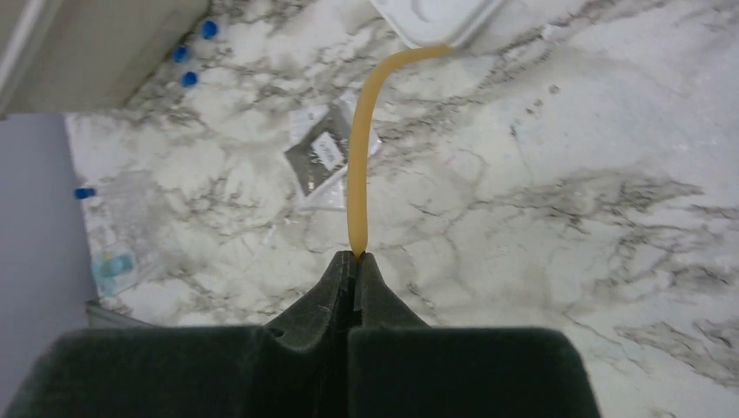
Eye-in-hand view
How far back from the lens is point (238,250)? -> It's roughly 44cm from the lens.
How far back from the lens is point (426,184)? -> It's roughly 30cm from the lens.
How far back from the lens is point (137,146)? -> It's roughly 52cm from the lens.
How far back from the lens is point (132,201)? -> It's roughly 54cm from the lens.
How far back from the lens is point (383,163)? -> It's roughly 32cm from the lens.
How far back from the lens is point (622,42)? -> It's roughly 22cm from the lens.
